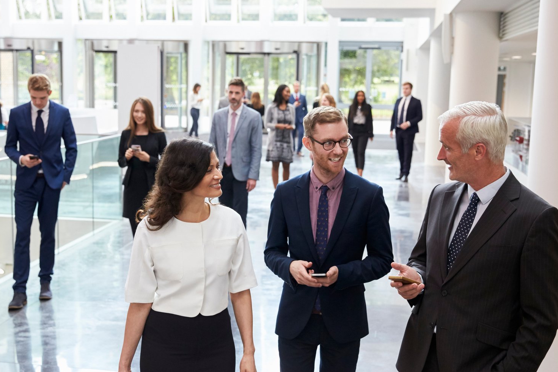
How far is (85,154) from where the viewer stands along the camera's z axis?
29.1 ft

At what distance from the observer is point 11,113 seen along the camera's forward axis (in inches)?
227

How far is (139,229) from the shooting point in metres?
2.53

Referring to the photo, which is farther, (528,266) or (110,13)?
(110,13)

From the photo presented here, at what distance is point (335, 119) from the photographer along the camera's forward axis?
9.23 feet

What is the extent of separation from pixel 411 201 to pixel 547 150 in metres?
7.48

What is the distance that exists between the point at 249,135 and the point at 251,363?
14.6 ft

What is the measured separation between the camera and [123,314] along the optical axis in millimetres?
5673

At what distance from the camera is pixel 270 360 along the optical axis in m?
4.79

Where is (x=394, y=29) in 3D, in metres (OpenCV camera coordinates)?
(4.13, -5.63, 25.76)

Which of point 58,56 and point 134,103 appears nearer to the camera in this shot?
point 134,103

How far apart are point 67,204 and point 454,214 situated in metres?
6.77

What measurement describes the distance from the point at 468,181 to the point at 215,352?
42.6 inches

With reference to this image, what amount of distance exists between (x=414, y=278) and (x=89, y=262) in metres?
5.53

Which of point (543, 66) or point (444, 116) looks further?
point (543, 66)

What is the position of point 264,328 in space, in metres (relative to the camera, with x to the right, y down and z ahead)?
(-0.12, 1.11, 5.48)

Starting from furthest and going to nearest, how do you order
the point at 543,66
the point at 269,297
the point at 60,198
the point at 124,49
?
1. the point at 124,49
2. the point at 60,198
3. the point at 269,297
4. the point at 543,66

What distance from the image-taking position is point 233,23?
26281 millimetres

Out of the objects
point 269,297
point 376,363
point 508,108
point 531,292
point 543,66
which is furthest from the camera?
point 508,108

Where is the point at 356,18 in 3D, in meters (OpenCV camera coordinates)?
(2.48, -5.41, 23.15)

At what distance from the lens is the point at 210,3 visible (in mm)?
26580

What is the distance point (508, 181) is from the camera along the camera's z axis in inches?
93.8

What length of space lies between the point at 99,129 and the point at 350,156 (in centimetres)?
831
